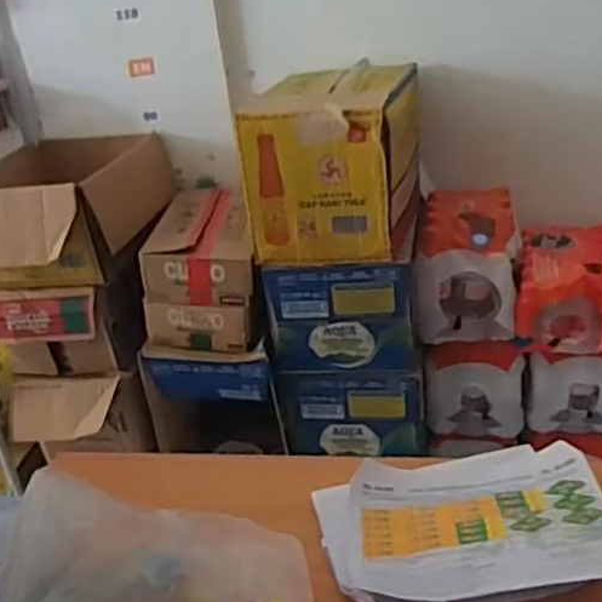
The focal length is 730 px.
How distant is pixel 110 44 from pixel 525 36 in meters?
0.85

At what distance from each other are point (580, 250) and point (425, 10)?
0.57 m

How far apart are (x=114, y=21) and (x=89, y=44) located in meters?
0.07

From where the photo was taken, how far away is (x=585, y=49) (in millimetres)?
1533

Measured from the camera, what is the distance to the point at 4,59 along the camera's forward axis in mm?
1686

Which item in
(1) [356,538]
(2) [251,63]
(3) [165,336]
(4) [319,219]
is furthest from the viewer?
(2) [251,63]

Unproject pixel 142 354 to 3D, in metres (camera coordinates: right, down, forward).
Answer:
(-0.310, 0.111, 1.447)

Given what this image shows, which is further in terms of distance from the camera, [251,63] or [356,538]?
[251,63]

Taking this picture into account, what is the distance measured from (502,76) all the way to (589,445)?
30.93 inches

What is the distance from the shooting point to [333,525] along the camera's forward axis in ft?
2.03

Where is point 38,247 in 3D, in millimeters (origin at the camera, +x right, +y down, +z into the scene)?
(-479, -90, 1377)

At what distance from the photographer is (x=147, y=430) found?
5.045ft

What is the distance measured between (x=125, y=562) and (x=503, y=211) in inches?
43.41

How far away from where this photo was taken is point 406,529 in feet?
1.98

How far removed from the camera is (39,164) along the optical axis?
1615mm

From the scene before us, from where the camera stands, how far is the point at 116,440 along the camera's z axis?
149.8 cm

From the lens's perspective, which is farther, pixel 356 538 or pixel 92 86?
pixel 92 86

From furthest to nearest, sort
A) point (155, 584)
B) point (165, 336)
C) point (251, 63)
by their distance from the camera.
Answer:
point (251, 63) → point (165, 336) → point (155, 584)

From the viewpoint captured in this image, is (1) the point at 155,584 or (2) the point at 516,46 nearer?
(1) the point at 155,584

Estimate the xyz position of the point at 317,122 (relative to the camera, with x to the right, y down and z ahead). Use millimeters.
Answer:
(29, -279, 1232)

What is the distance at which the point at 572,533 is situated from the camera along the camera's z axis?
1.814 ft

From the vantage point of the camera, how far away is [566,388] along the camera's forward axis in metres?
1.46

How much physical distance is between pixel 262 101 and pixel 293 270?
1.007ft
